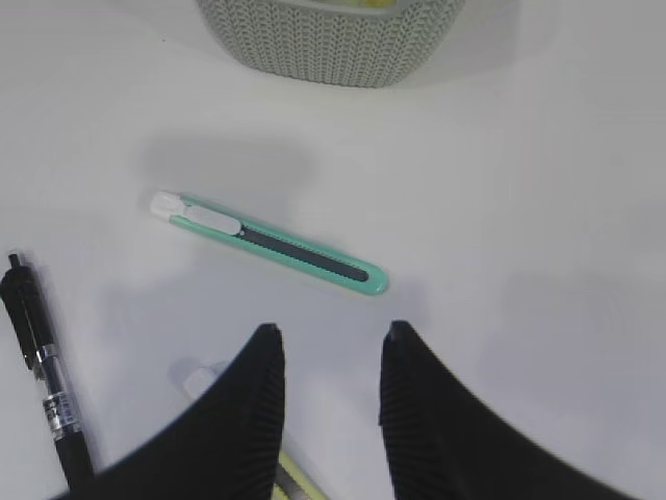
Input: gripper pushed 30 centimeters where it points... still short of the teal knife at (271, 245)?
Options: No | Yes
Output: No
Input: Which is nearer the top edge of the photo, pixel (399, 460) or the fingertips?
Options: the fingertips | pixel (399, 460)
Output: the fingertips
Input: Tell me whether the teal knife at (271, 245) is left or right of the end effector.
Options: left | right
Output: left
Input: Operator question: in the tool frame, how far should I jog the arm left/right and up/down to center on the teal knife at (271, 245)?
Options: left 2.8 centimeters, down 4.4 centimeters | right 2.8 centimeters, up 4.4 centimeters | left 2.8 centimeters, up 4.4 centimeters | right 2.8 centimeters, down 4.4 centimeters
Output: left 2.8 centimeters, down 4.4 centimeters
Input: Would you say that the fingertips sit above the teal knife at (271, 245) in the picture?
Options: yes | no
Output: no
